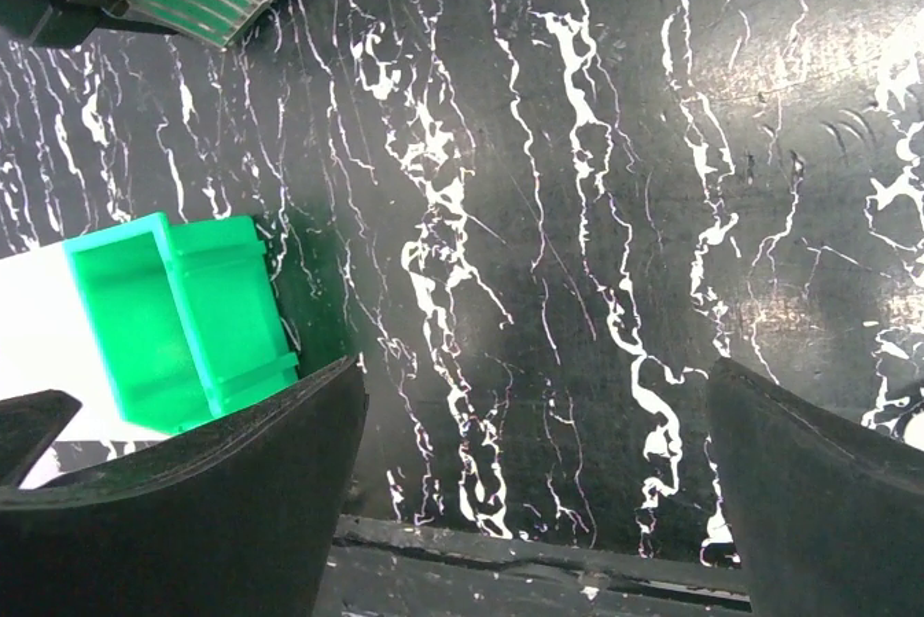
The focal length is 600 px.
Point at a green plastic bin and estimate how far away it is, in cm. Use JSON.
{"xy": [225, 368], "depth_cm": 41.0}
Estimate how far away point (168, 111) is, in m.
0.468
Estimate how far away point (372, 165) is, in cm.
39.6
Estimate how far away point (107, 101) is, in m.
0.498
